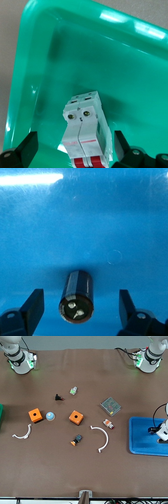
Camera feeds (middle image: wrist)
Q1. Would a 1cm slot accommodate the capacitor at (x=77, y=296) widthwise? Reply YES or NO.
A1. NO

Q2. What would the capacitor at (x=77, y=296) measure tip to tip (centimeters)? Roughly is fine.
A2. about 5cm

